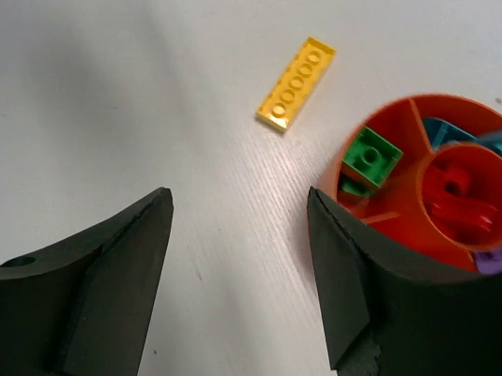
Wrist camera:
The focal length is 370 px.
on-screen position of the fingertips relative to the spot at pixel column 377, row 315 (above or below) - above
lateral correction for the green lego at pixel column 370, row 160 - right
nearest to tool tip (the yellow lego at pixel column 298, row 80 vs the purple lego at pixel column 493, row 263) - the purple lego
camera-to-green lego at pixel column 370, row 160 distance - 25.3 cm
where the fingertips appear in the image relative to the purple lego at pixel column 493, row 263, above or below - above
